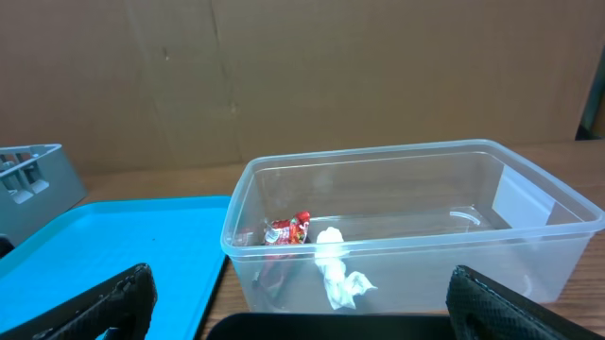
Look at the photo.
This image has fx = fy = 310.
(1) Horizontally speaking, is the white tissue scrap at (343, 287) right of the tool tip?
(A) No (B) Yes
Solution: B
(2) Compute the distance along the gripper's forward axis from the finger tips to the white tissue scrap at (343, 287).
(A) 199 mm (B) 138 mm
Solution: B
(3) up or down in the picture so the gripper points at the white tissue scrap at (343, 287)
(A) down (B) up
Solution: A
